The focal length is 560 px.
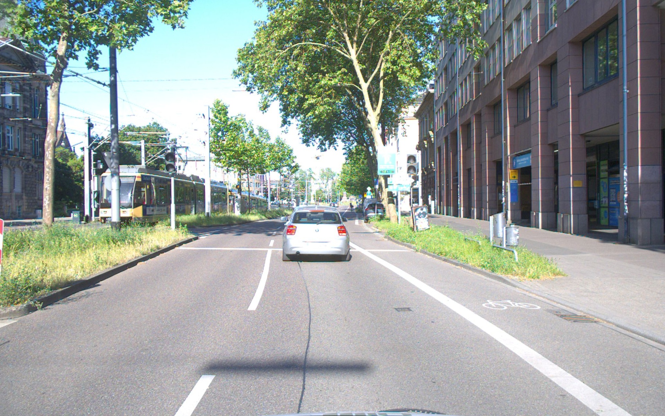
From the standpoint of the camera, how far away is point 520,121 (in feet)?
101

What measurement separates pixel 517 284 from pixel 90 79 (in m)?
16.6

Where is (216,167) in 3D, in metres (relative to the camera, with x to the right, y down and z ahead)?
(-9.24, -2.72, 42.68)

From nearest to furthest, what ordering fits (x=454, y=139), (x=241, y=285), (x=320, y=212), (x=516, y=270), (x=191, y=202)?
(x=241, y=285) < (x=516, y=270) < (x=320, y=212) < (x=191, y=202) < (x=454, y=139)

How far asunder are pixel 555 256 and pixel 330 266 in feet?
16.9

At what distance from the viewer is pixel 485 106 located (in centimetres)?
3728

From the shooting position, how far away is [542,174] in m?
26.0

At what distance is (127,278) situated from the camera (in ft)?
36.5

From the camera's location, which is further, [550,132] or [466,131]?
[466,131]

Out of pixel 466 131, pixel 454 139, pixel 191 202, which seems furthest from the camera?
pixel 454 139

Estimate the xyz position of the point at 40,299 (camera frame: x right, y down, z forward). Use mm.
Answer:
(-4294, 1299, 8058)

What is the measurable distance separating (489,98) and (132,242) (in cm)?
2714

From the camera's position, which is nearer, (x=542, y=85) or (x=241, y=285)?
(x=241, y=285)

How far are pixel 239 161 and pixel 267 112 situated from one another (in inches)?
719

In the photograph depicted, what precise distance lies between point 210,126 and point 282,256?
79.6ft

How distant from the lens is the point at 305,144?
5755 centimetres

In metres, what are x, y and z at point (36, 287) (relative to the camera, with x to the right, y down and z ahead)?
(-4.48, 1.18, 8.30)

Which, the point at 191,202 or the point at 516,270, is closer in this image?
the point at 516,270

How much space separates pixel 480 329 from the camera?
710cm

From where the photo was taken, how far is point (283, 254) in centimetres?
1652

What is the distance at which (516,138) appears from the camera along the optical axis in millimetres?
31289

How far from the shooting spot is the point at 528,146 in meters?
29.0

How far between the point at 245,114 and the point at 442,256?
3850 centimetres
